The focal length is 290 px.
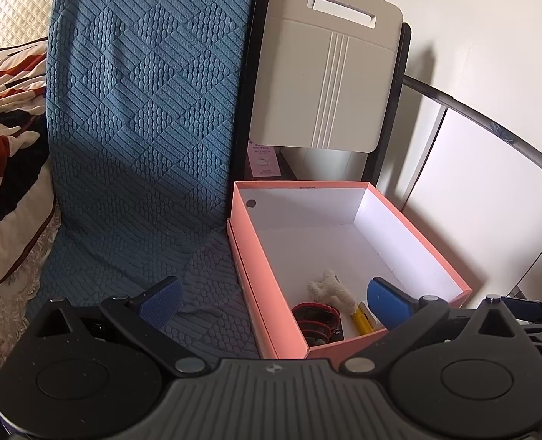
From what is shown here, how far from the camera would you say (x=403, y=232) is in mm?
520

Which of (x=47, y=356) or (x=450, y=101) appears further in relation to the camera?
(x=450, y=101)

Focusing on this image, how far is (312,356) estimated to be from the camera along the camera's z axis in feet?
0.912

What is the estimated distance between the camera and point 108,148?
448 millimetres

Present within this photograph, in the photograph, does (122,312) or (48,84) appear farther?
(48,84)

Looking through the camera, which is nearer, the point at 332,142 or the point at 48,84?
the point at 48,84

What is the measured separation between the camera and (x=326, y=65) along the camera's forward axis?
0.473 metres

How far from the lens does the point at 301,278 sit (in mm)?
513

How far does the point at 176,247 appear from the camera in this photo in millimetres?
520

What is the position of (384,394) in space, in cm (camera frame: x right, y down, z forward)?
(2.4, 3.7, 4.9)

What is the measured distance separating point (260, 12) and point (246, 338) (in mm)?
510

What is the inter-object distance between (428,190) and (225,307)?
1.750 ft

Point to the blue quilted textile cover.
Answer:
(142, 133)

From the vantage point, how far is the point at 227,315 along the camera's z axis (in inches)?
16.55

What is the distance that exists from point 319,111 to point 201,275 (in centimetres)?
36.9

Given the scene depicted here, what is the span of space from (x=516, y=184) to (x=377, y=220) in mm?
319

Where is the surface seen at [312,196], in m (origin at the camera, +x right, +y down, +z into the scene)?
(0.086, -0.049, 0.592)

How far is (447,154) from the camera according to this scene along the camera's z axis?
1.829 feet
